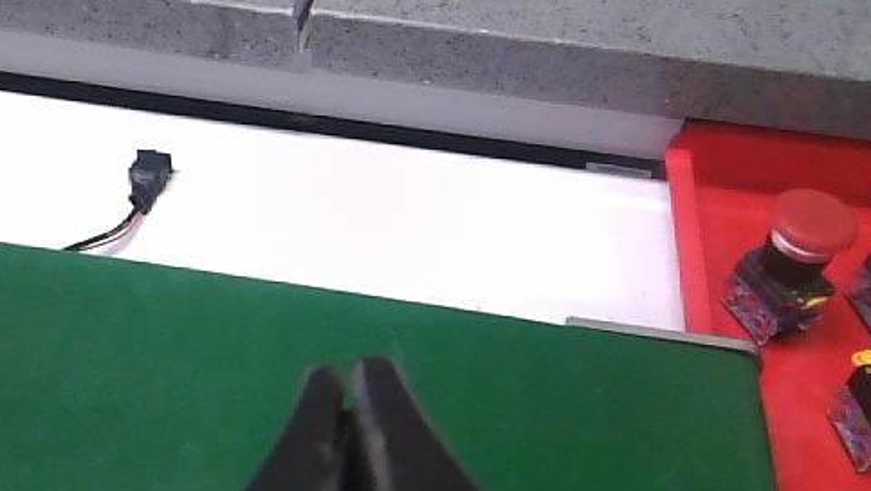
Operator: what sideways direction should the red button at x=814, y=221 move in to be centred in the image horizontally?
Robot: Left
Operator: Picture the gripper moving 40 cm forward the way it points: would its fingertips end up short of the red button? Yes or no?
Robot: No
